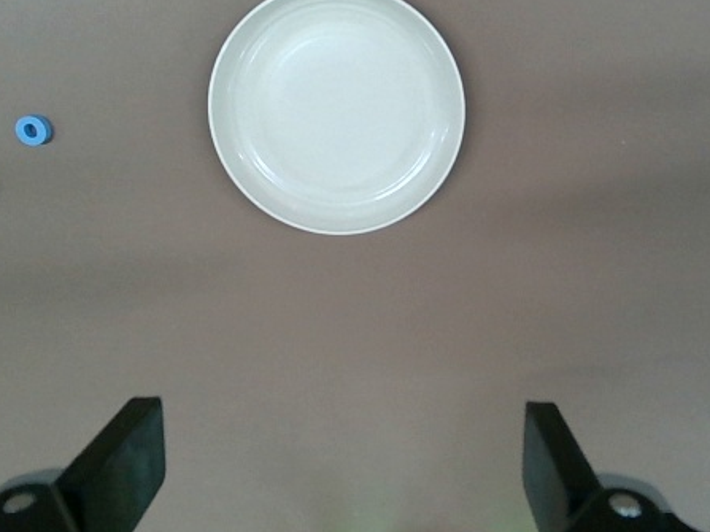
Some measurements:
the plate at (339, 89) distance from lens (millimetres): 487
the plate at (339, 89) vertical alignment error from the gripper's centerline, hand camera (millimetres; positive means down): -102
the plate at (339, 89) lateral side vs the fingertips: left
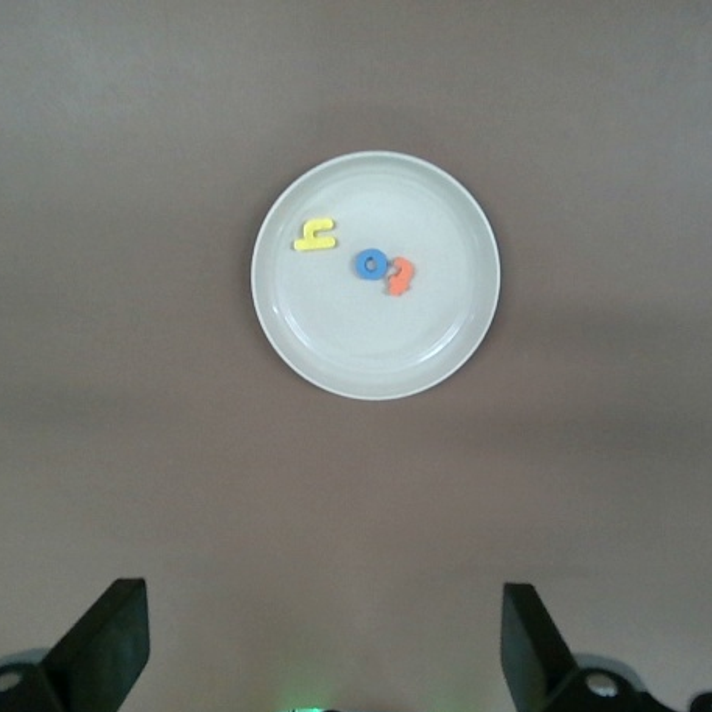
the plate at (363, 341) distance from lens (millimetres): 515
the plate at (363, 341) vertical alignment error from the gripper's centerline, hand camera (millimetres; use signs: + is down): -48
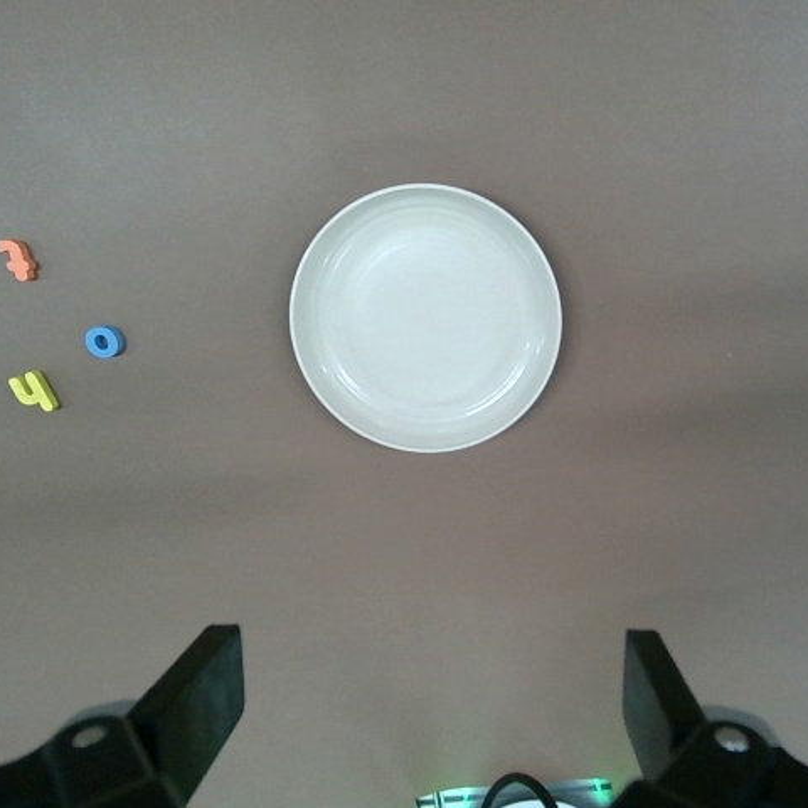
the plate at (428, 302) distance from lens (millimetres): 488
the plate at (428, 302) vertical alignment error from the gripper's centerline, hand camera (millimetres; count down as positive): -99
